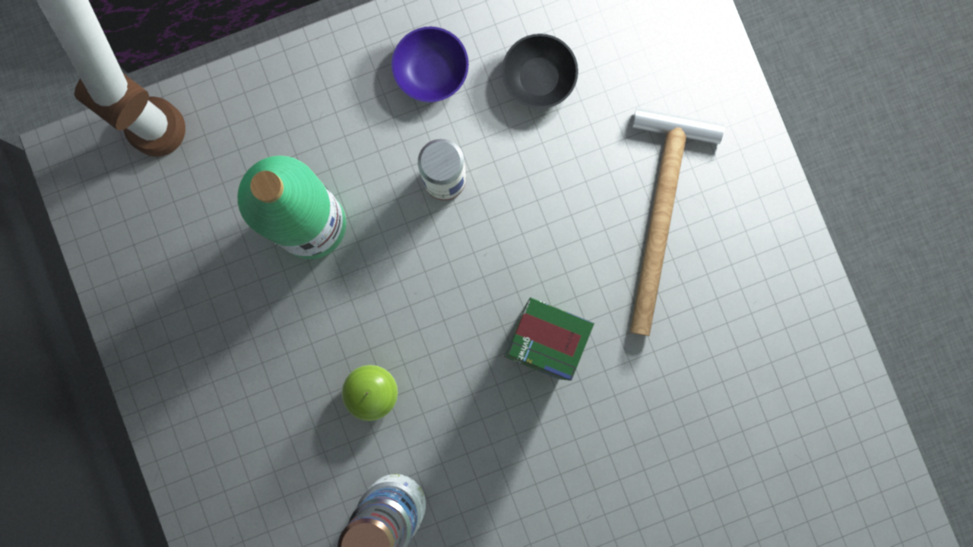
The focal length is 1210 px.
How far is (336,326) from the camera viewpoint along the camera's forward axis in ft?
4.92

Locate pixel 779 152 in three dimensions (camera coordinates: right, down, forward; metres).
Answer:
(0.366, -0.151, 1.516)

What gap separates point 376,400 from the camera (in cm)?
143.1

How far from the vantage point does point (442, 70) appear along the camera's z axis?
4.988 feet

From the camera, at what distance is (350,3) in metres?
2.43

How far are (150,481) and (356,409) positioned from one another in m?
0.28

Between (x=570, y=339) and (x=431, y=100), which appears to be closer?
(x=570, y=339)

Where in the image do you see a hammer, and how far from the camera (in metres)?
(664, 200), 1.486 metres

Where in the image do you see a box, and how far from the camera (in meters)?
[549,339], 1.282 meters

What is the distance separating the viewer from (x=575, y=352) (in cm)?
128.1

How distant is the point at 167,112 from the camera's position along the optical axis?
1484 millimetres

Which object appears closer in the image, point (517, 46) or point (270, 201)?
point (270, 201)

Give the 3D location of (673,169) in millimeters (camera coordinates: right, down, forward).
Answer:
(229, -128, 1489)

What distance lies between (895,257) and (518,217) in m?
1.17

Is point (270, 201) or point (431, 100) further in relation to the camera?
point (431, 100)

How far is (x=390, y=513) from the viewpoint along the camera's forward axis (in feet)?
3.95

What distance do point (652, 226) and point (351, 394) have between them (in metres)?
0.42

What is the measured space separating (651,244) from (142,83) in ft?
4.37

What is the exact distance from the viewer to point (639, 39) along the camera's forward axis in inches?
60.15
